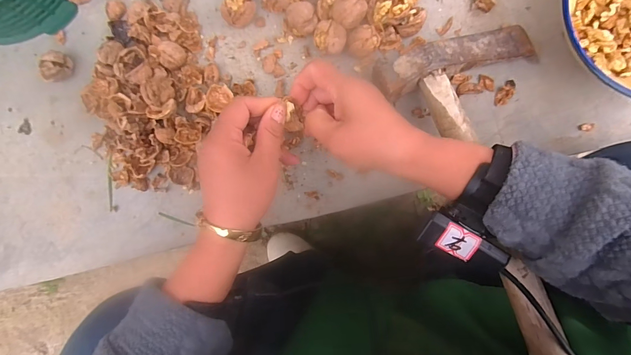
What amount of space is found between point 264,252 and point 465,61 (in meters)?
0.478

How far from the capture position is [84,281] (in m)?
0.659

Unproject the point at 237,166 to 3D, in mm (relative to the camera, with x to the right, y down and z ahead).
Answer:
(-60, -9, 252)

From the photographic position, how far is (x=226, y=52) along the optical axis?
39.5 cm

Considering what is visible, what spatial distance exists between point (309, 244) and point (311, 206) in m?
0.253

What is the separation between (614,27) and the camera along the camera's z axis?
329mm

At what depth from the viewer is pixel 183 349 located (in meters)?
0.236

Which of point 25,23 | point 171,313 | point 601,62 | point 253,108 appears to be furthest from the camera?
point 25,23

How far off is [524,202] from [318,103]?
18.5 centimetres

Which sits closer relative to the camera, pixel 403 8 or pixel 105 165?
pixel 403 8

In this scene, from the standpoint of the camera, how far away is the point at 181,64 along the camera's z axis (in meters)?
0.382

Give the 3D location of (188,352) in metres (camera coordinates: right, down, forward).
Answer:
(-0.093, 0.127, 0.236)

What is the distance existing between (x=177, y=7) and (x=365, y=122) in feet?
0.978

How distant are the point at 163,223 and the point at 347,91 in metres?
0.284

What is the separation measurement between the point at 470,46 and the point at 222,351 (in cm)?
38.1

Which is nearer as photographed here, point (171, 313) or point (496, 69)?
point (171, 313)

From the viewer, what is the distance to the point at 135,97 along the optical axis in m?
0.379

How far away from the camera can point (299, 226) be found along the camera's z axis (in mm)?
642

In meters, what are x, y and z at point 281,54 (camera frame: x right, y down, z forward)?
(-0.041, -0.148, 0.390)

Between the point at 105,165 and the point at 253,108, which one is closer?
the point at 253,108

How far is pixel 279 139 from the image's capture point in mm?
282

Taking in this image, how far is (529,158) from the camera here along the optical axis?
0.741ft

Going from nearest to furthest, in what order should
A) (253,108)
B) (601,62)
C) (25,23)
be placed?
(253,108) → (601,62) → (25,23)
